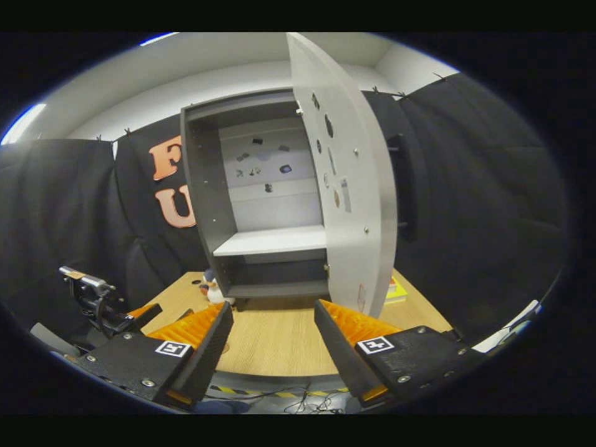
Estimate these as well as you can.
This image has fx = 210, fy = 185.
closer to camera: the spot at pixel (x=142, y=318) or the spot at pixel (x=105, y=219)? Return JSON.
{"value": "spot at pixel (x=142, y=318)"}
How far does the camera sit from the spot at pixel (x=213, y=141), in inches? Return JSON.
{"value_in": 28.3}
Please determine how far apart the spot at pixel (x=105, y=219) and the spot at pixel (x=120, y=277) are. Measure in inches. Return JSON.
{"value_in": 19.3}
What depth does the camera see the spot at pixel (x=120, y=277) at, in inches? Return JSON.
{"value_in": 37.0}
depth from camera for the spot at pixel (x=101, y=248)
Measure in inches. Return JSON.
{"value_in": 33.7}
